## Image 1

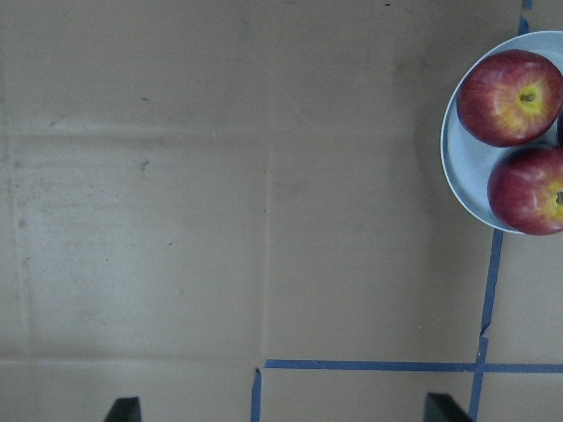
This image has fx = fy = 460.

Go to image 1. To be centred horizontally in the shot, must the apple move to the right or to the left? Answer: Left
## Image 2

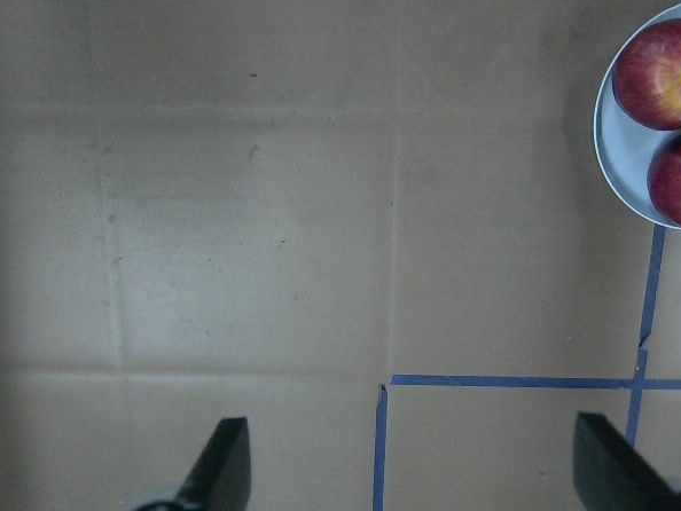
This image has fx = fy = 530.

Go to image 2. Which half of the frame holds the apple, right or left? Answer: Right
